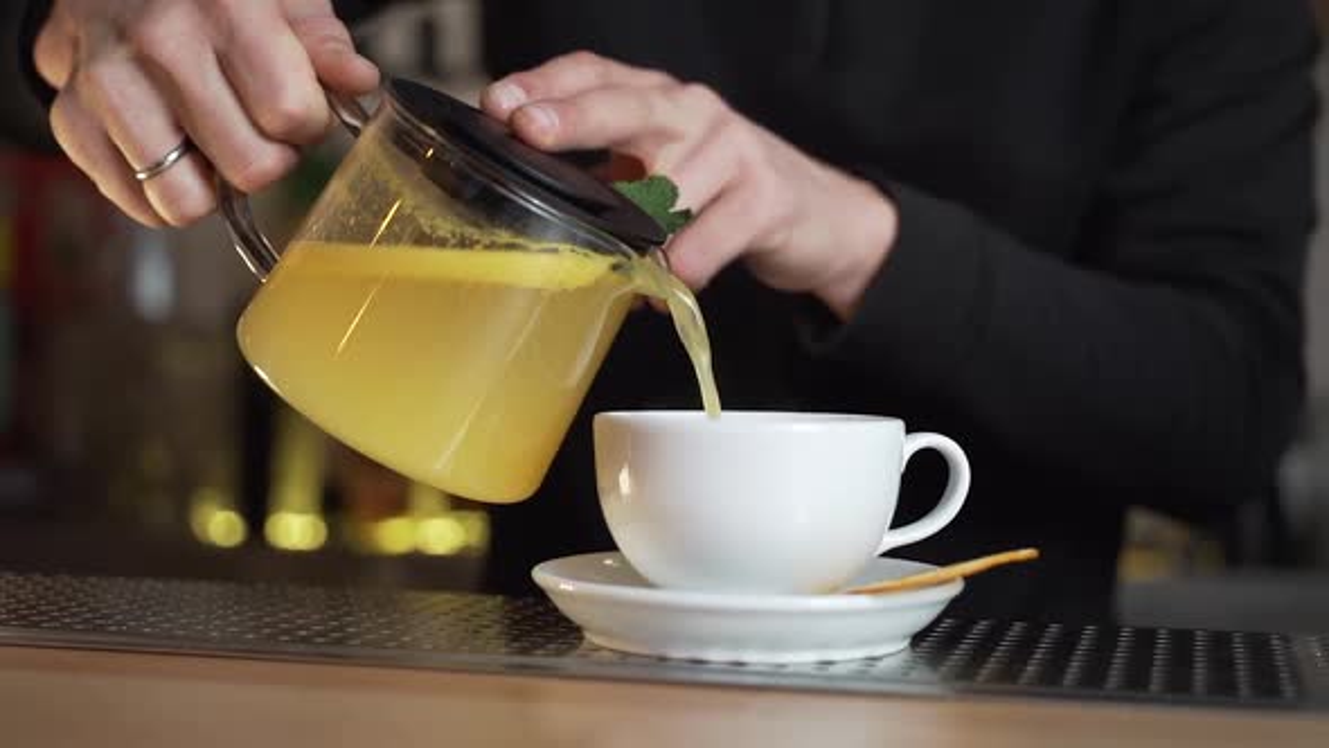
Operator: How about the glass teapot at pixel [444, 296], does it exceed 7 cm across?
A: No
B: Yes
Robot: B
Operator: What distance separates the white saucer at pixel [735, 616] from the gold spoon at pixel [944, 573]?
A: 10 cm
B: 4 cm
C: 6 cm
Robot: A
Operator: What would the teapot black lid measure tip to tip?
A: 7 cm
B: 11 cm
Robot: B
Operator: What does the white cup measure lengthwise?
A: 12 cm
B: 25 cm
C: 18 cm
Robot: A
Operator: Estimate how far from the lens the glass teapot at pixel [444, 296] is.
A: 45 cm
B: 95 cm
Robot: B
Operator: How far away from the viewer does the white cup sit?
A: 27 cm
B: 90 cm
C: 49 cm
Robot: B
